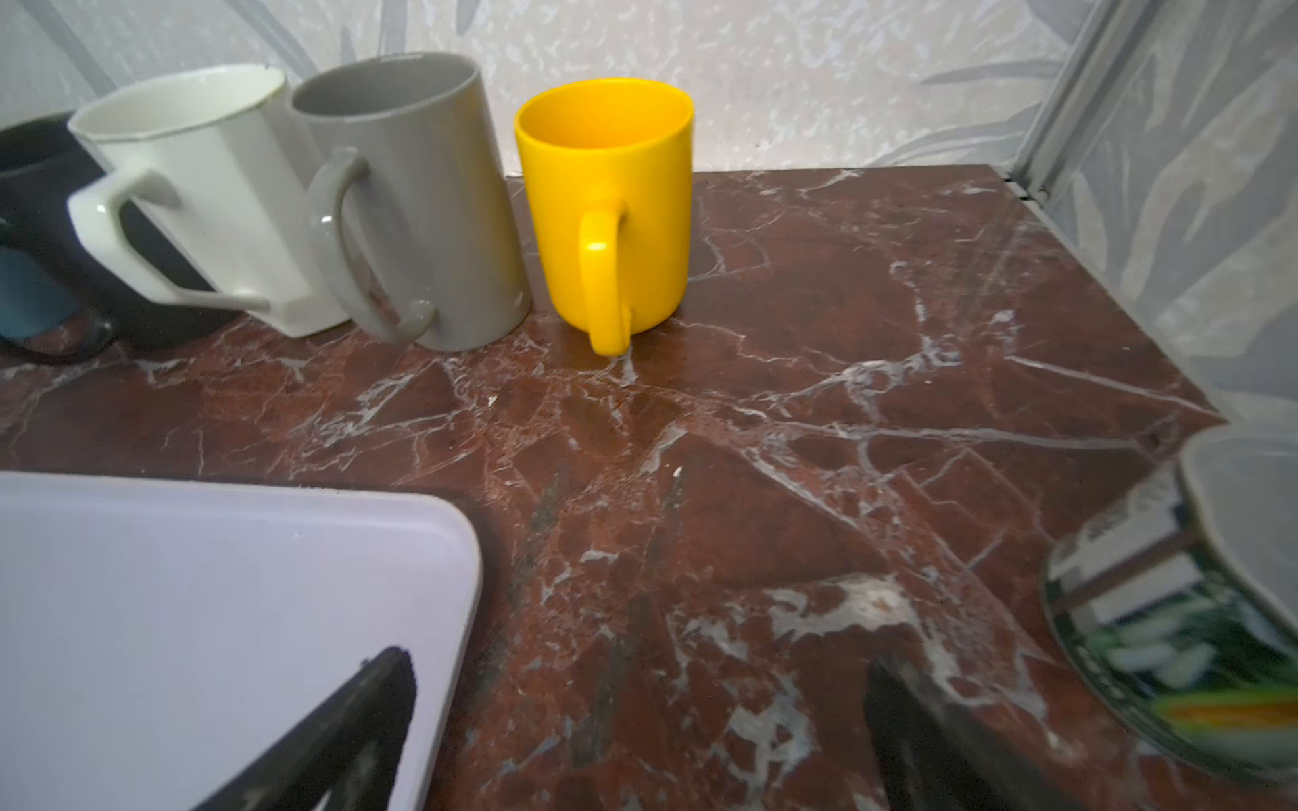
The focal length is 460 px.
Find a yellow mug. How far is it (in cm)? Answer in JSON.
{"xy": [602, 133], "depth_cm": 23.9}
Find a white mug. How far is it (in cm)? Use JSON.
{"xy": [191, 136], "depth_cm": 18.5}
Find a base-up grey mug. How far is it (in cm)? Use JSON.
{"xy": [394, 116], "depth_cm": 17.3}
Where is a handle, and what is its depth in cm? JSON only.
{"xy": [597, 234], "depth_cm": 17.4}
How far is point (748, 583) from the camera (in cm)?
17.1
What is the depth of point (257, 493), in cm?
19.3
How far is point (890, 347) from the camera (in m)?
0.243
